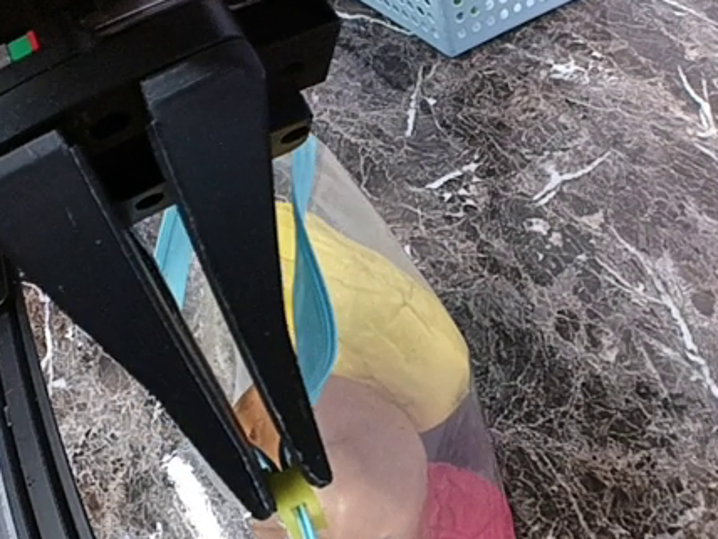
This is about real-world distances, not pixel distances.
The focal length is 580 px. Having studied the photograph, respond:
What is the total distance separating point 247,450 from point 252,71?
0.066 metres

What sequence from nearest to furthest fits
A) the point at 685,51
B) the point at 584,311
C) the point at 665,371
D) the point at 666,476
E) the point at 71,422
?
the point at 666,476, the point at 665,371, the point at 584,311, the point at 71,422, the point at 685,51

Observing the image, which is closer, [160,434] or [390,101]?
[160,434]

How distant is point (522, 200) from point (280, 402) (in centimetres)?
29.2

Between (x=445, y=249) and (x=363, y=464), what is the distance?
0.219 metres

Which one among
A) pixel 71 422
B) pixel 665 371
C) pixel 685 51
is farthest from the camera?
pixel 685 51

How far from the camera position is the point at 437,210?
0.367 m

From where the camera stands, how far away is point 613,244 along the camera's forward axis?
32.2 centimetres

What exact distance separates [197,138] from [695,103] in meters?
0.412

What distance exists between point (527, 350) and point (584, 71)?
24.5 cm

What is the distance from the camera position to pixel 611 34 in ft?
1.417

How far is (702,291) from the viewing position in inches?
11.48

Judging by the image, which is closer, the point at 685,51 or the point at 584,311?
the point at 584,311

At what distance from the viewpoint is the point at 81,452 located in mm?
326

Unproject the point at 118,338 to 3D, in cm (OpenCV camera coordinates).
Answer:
(-3.8, 1.1, 8.5)

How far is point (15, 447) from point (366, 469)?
0.325m

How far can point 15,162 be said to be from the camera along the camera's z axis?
0.242ft

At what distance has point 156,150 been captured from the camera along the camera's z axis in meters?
0.084

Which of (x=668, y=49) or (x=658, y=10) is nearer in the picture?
(x=668, y=49)

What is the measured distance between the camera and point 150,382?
0.292 ft

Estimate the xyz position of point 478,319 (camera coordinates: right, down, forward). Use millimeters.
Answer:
(67, 28, 317)

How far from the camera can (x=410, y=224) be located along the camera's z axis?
0.366m

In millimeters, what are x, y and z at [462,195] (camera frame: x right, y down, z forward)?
(67, -48, 369)
